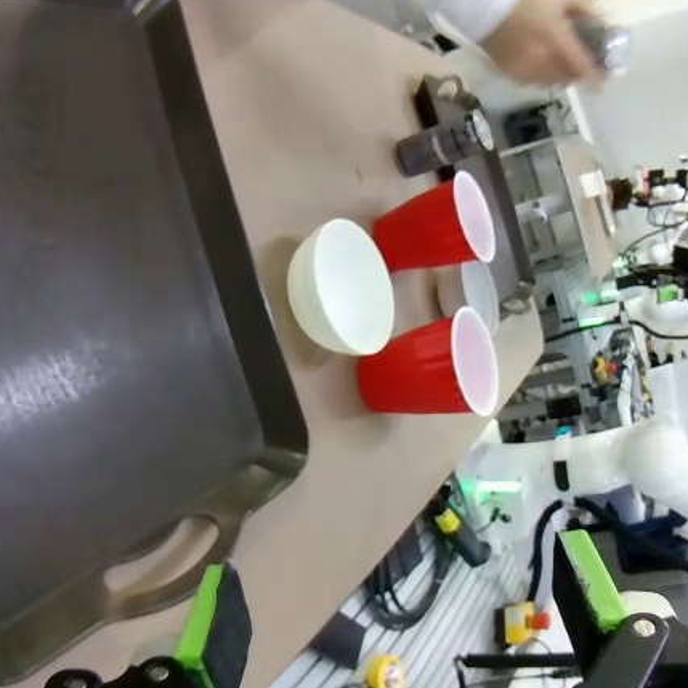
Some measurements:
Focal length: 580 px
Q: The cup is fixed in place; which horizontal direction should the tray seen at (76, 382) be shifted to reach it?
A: Right.
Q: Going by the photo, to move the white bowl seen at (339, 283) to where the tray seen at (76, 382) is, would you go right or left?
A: Left.
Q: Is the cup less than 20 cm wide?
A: Yes.
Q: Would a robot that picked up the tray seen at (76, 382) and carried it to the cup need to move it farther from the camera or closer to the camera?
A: Farther.
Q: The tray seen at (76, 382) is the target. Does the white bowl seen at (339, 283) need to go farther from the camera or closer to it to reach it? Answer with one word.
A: Closer.
